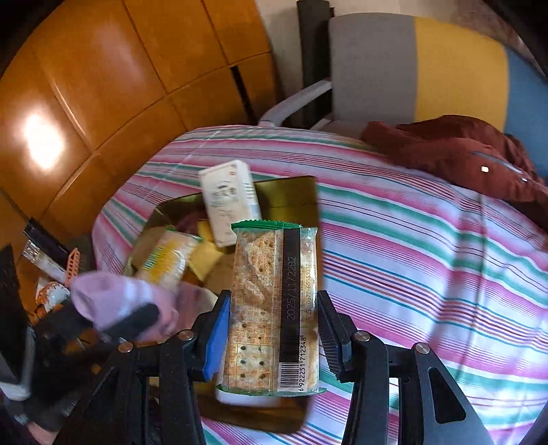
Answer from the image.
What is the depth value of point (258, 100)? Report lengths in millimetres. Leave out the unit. 1022
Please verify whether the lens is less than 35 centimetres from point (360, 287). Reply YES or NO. YES.
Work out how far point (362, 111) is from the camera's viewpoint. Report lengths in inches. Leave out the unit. 27.8
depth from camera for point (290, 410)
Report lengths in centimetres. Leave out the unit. 15.2
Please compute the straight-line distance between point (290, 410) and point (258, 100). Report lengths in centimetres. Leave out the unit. 130.7
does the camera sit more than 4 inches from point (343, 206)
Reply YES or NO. YES.
